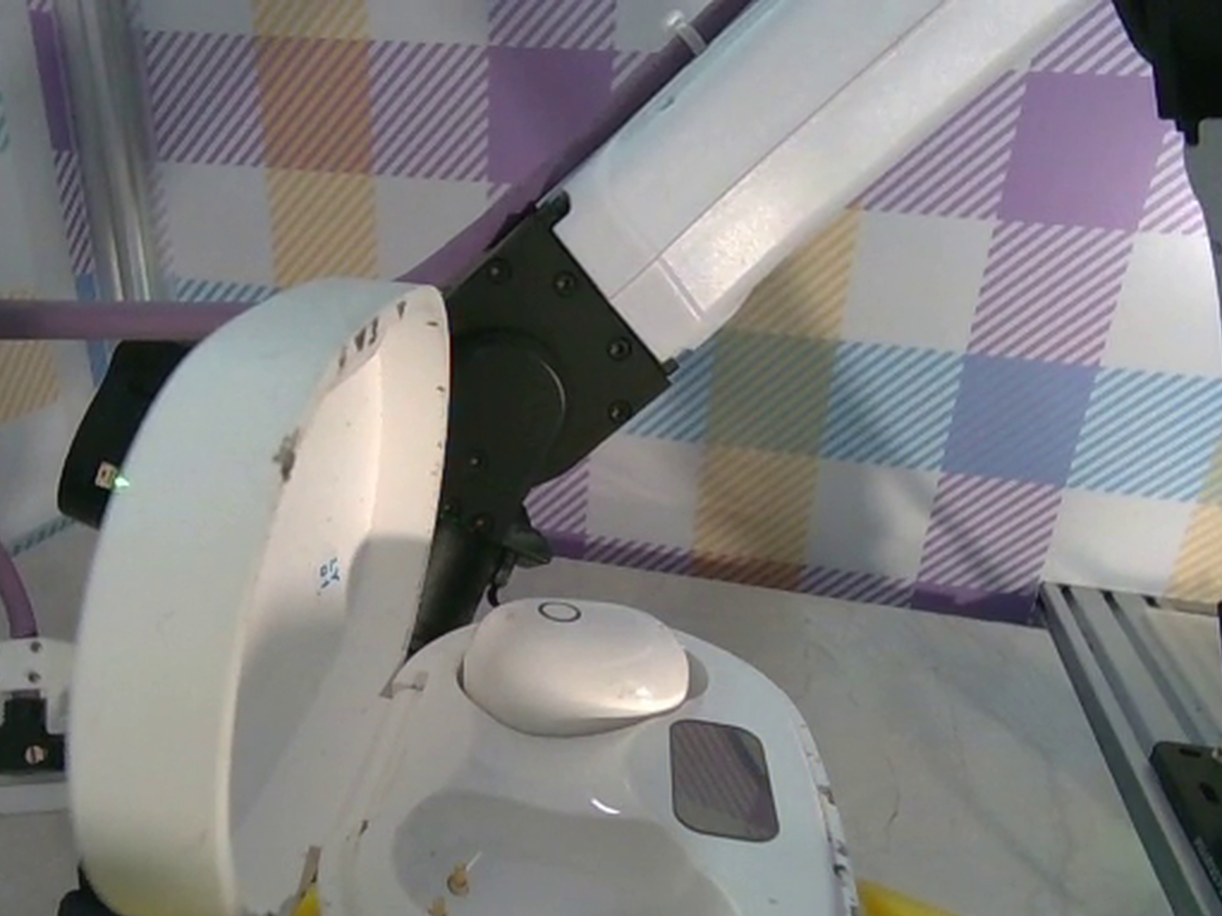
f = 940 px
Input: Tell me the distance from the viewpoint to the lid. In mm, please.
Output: 71
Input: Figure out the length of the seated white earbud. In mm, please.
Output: 21
